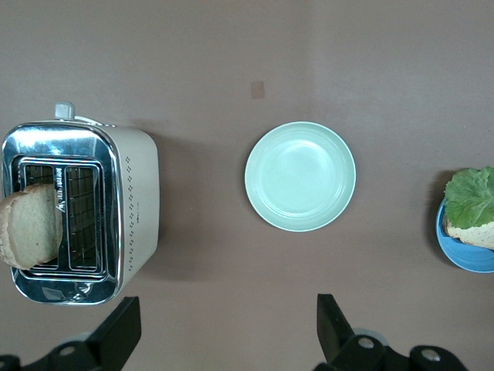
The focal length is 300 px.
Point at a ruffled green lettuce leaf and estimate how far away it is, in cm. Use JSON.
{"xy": [468, 206], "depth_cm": 52.5}
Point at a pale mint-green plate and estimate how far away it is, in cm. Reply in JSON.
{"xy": [301, 175], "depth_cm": 55.1}
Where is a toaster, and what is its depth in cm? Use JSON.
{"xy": [100, 166], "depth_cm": 37.6}
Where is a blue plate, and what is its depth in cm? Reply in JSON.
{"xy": [472, 258], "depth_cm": 56.9}
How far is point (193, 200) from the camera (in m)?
0.568
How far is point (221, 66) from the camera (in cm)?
52.9
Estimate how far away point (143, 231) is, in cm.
47.4
